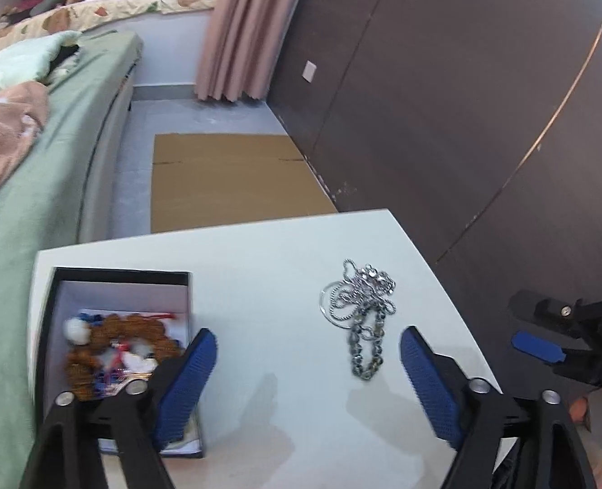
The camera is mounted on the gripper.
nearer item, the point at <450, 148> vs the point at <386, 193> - the point at <450, 148>
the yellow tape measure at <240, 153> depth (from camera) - not in frame
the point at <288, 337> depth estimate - 22.8 cm
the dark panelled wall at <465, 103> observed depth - 55.9 cm
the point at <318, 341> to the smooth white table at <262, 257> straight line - 9.9 cm
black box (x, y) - <124, 280>
